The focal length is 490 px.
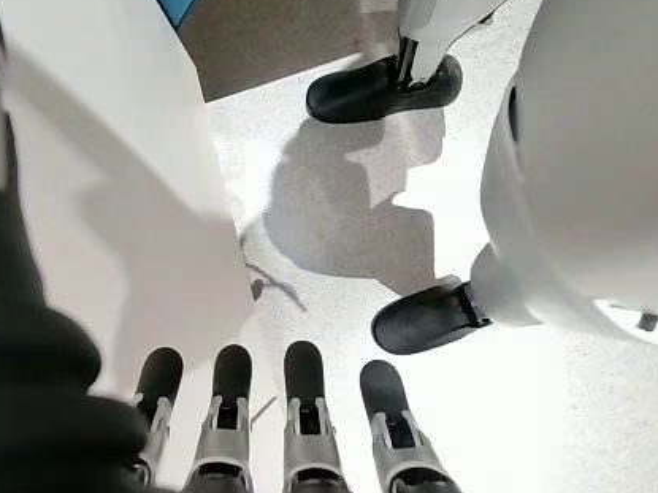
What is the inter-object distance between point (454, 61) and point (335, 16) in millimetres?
167

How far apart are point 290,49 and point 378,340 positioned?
15.60 inches

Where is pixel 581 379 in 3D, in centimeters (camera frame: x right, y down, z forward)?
(27.5, 15.1, 61.3)

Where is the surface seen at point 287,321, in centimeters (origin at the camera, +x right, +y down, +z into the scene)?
(-5.1, 9.3, 60.8)

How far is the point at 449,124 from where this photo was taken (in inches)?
26.27

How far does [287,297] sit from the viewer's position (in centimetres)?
61.4

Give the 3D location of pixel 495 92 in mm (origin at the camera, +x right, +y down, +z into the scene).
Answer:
(201, -191, 680)

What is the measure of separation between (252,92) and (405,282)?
317 mm

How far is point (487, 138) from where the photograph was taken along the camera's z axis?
0.664m

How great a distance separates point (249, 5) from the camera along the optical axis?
68.6 cm

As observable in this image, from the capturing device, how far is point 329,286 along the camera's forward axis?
2.033 feet

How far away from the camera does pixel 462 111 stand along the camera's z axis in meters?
0.671

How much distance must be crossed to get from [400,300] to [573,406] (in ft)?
0.701

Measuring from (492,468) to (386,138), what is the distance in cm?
40.4

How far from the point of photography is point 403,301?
61.1 centimetres

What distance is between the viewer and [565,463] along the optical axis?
1.933ft

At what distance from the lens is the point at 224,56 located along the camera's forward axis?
670 millimetres

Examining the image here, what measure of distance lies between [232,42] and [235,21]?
0.030m
